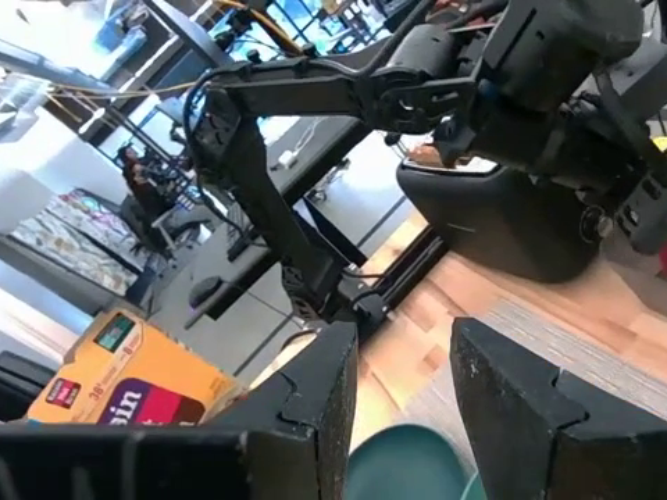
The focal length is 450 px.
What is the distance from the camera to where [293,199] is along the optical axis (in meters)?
1.191

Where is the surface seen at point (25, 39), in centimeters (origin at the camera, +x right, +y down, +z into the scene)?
(-273.3, -187.9, 420.3)

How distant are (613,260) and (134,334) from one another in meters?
0.495

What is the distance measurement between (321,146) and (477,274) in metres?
0.665

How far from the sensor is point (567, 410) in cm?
6.0

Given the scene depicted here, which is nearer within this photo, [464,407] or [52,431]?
[52,431]

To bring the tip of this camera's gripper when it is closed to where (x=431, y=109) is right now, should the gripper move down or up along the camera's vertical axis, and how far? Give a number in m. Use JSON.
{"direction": "up", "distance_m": 0.118}

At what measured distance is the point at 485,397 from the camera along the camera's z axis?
0.276 feet

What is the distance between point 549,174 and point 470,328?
0.275m

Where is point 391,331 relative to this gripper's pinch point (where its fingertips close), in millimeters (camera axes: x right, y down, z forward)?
(73, 108, 592)

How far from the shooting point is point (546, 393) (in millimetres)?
65

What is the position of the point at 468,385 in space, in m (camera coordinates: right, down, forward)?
(0.029, 0.029, 0.094)

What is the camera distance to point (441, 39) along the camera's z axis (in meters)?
0.325

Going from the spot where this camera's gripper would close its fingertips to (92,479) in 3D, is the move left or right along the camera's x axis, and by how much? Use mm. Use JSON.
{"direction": "left", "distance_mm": 38}

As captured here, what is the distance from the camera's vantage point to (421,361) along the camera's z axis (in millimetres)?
605

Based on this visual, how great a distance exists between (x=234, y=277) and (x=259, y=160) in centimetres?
76.8

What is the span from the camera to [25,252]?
5300 millimetres

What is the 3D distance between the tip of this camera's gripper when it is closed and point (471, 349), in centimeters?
2.0

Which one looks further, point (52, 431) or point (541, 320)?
point (541, 320)

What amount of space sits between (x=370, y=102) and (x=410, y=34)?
0.060 metres

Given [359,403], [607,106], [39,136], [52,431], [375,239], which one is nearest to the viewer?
[52,431]

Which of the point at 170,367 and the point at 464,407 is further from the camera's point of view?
the point at 170,367

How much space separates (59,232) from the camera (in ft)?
17.648

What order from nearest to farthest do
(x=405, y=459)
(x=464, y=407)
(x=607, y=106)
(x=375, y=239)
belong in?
(x=464, y=407) → (x=607, y=106) → (x=405, y=459) → (x=375, y=239)

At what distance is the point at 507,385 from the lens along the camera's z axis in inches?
2.89

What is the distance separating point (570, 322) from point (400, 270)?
1.060 feet

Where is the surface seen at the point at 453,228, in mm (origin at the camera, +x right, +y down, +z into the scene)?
(166, -30, 610)
